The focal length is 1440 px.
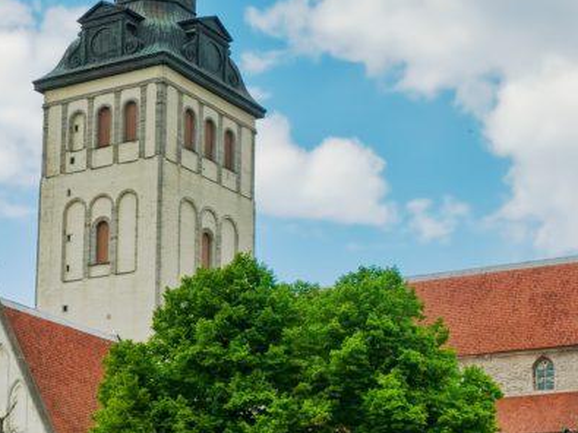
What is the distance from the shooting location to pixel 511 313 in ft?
192

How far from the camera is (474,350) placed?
58.3 m

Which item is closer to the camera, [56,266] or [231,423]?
[231,423]

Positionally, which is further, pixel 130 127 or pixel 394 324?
pixel 130 127

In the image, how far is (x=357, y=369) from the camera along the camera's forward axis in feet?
134

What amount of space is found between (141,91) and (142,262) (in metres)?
7.78

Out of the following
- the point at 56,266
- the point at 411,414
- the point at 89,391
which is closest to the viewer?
the point at 411,414

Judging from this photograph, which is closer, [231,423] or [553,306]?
[231,423]

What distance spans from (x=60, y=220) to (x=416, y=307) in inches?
1049

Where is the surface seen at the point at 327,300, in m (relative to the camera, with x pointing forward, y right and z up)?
(42.83, 1.11, -2.46)

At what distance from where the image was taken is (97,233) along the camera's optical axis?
211 ft

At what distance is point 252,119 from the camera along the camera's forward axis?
71013 mm

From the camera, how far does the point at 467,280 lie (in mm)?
61708

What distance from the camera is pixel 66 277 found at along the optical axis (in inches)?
2546

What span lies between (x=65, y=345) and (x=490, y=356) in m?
16.7

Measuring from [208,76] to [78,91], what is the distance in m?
6.07

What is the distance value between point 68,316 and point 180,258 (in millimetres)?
5497

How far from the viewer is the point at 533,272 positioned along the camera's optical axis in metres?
59.9

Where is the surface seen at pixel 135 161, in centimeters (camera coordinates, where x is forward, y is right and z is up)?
(6363, -680, 242)

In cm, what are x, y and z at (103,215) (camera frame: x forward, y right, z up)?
(6424, -829, 3)

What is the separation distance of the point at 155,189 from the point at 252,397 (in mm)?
23395

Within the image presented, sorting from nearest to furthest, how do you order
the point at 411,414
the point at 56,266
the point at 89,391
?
1. the point at 411,414
2. the point at 89,391
3. the point at 56,266

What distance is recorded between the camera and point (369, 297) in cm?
4231
